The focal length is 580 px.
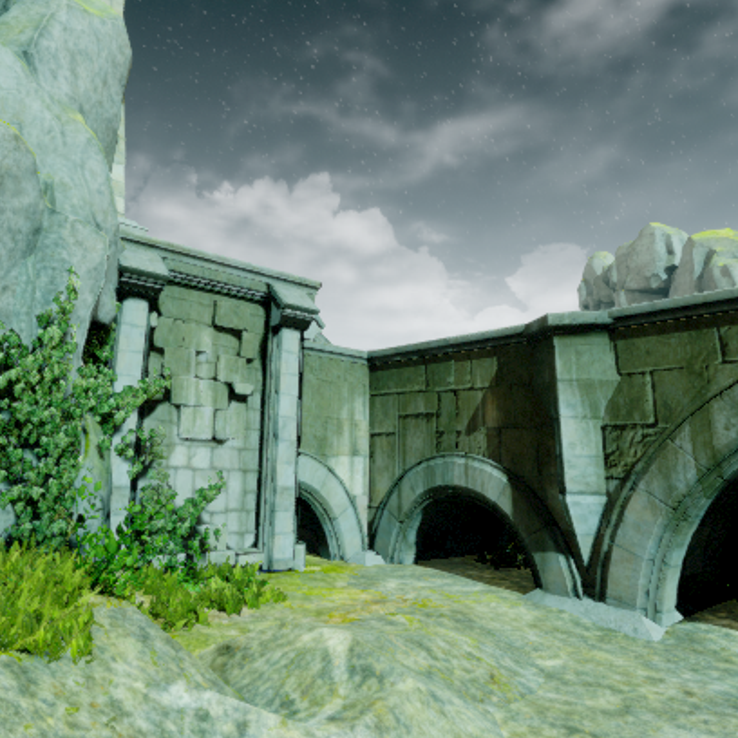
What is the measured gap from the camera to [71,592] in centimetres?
493

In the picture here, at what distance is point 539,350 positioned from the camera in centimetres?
1135

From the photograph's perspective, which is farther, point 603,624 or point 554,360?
point 554,360

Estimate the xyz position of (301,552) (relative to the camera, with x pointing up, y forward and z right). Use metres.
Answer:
(-3.65, 12.03, -1.45)

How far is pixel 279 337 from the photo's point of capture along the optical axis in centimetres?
1215

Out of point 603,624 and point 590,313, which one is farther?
point 590,313

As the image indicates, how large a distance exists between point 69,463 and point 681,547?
9.02 metres

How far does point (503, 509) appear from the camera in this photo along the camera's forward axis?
11586mm

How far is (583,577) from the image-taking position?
34.8 ft

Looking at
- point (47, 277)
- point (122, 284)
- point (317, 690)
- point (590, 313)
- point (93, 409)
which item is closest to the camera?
point (317, 690)

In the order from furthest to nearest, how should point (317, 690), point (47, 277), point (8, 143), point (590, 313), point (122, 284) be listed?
point (590, 313) → point (122, 284) → point (47, 277) → point (8, 143) → point (317, 690)

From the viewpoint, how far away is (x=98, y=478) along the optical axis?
8329mm

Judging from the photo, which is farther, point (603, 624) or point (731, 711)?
point (603, 624)

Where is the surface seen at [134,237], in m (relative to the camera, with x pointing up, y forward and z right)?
(2.43, 10.01, -4.34)

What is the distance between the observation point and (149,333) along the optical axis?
1017 cm

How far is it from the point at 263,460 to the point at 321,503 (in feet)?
7.02

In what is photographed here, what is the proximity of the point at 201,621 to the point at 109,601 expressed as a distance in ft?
9.70

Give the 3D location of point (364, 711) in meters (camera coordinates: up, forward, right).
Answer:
(-2.86, 5.24, -0.09)

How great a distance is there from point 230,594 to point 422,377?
21.4ft

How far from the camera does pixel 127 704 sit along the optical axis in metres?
4.37

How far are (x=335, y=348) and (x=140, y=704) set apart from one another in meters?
9.99

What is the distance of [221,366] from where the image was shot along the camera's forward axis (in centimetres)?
1133

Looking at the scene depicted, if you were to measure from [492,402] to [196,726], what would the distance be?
871 cm
